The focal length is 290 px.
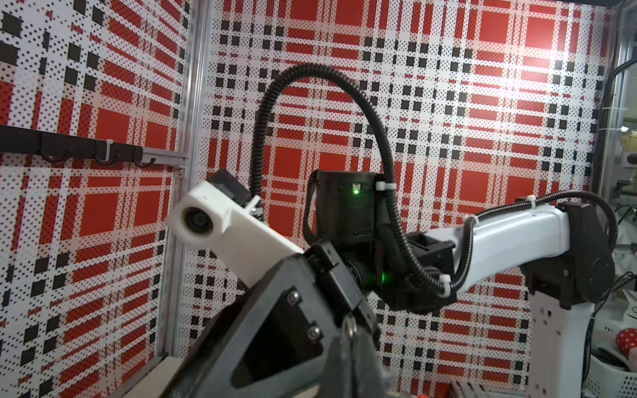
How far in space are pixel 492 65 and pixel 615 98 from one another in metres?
0.295

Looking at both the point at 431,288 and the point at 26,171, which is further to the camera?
the point at 26,171

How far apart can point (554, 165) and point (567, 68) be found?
227 millimetres

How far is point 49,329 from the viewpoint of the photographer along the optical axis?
1.778ft

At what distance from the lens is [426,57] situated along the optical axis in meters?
0.685

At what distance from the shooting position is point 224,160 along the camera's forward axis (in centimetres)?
77.7

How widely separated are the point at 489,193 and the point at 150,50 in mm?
819

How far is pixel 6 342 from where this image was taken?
486 millimetres

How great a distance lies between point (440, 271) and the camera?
0.870ft

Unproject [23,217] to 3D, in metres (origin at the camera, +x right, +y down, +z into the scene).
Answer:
(-0.415, 0.023, 0.467)

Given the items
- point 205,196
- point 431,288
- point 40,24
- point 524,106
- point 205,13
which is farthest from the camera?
point 205,13

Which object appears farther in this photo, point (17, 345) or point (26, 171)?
point (17, 345)

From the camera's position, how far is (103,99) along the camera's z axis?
1.776ft

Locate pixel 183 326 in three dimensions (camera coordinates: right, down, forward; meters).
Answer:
(-0.345, 0.311, 0.820)

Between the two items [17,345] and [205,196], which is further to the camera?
[17,345]

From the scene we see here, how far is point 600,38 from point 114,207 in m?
1.150

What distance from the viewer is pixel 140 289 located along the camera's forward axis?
717 millimetres

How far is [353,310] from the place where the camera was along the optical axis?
0.183 meters

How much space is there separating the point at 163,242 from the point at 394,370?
0.654 meters

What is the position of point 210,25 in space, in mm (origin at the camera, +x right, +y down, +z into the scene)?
(-266, -410, 753)

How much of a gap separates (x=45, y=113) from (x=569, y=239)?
719mm

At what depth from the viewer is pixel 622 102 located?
60.6 cm

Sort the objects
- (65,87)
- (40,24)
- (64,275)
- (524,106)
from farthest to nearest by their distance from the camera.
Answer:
(524,106) > (64,275) > (65,87) > (40,24)
